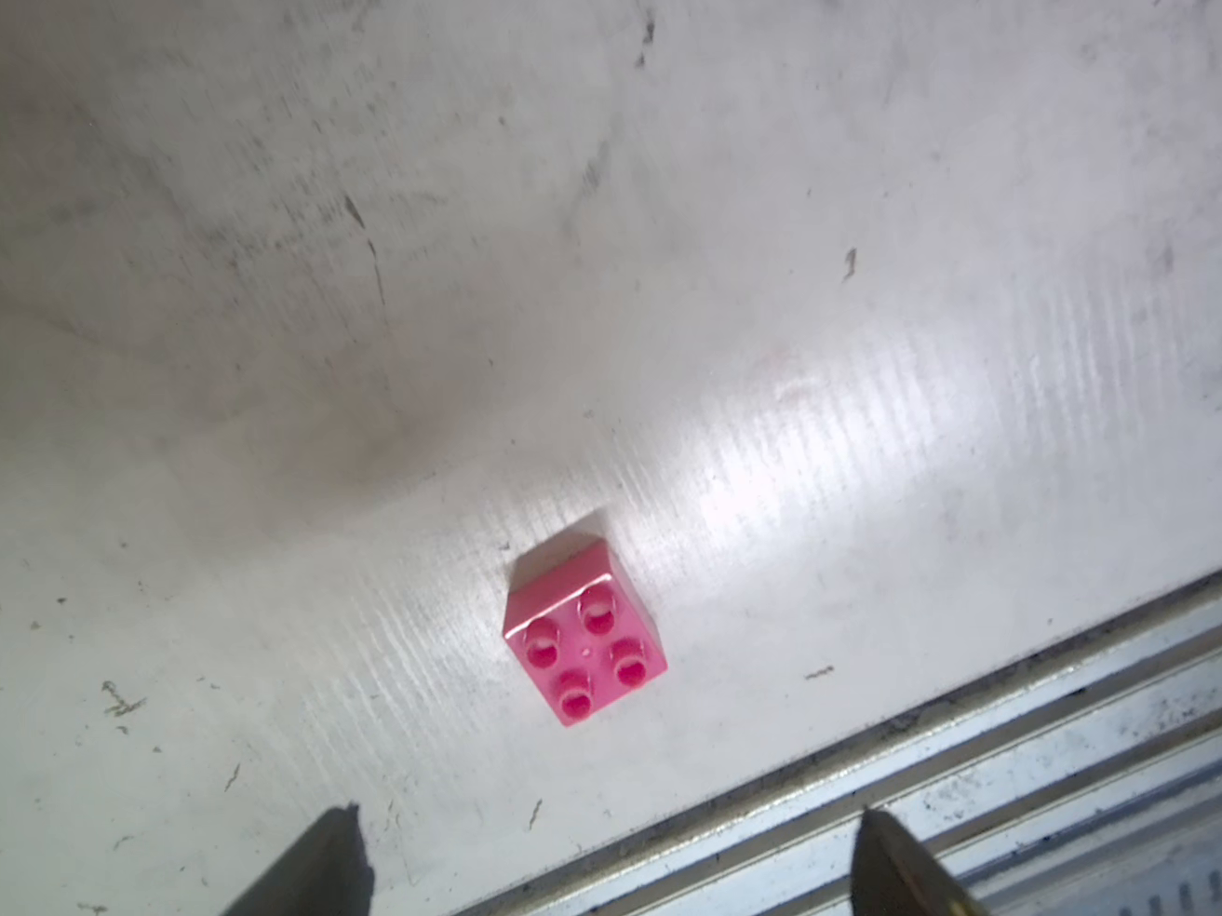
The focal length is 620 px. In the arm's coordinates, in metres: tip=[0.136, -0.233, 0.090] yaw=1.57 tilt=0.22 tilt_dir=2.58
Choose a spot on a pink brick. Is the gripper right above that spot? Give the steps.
Pink brick: at (584, 640)
Spot straight below the gripper: (578, 634)
Gap right in the image ≈ 0.002 m
Gap up in the image ≈ -0.002 m
Image right, in the arm's axes = (cos(yaw), sin(yaw)) = (cos(1.57), sin(1.57)) = (0.001, 1.000)
Image up, in the arm's axes = (-sin(yaw), cos(yaw)) = (-1.000, 0.001)
Move = gap right × image right + gap up × image up = 0.002 × (0.001, 1.000) + (-0.002) × (-1.000, 0.001) = (0.002, 0.002) m
New position = tip + move = (0.136, -0.233) + (0.002, 0.002) = (0.138, -0.231) m
Length of the move = √(0.002² + 0.002²) = 0.003 m
Lined up (within 0.02 m)? 0.003 < 0.02, so yes
